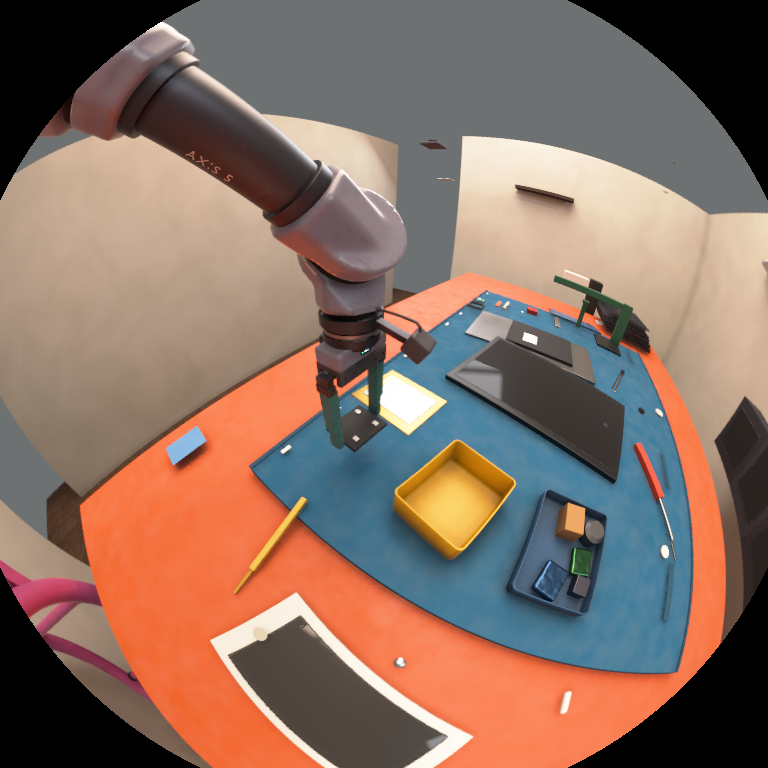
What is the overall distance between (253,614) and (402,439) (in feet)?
1.25

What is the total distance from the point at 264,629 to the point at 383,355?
1.293ft

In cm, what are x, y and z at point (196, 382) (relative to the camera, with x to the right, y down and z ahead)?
(-129.9, -1.0, 144.9)

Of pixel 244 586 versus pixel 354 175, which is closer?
pixel 244 586

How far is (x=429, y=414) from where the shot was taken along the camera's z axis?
1.640ft

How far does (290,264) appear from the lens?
1727 mm

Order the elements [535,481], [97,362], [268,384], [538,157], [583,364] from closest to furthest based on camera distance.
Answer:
[535,481], [268,384], [583,364], [97,362], [538,157]

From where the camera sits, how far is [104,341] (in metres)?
0.80

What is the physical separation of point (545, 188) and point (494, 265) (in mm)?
863

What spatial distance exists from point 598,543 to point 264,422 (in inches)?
26.19

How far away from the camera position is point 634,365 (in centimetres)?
72.5

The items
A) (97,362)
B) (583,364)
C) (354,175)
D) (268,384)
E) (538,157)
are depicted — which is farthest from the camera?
(354,175)

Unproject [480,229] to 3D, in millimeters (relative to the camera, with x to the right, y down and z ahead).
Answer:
(845, -1352, 1854)

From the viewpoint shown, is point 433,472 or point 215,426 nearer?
point 433,472

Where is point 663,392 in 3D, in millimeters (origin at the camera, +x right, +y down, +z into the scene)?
(1174, 36, 612)

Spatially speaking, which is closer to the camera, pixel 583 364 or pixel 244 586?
pixel 244 586

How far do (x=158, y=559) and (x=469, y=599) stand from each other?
0.48 meters

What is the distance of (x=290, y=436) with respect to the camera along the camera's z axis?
1.449 feet

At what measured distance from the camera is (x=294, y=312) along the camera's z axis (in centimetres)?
196.7

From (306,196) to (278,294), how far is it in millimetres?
1879

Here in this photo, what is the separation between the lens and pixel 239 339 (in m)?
1.64

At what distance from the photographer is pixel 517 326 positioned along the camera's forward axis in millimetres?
827

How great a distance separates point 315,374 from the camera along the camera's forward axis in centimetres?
62.9
